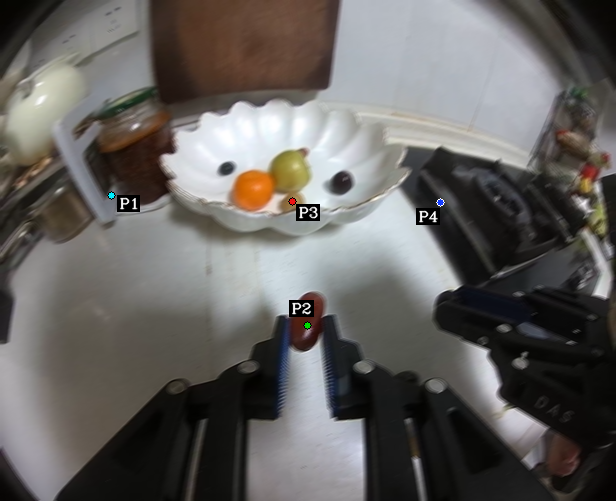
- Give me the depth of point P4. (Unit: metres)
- Maybe 0.292 m.
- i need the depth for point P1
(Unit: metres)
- About 0.234 m from the camera.
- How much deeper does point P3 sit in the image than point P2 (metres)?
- The gap is 0.124 m.
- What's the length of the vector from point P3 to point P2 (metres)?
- 0.155 m
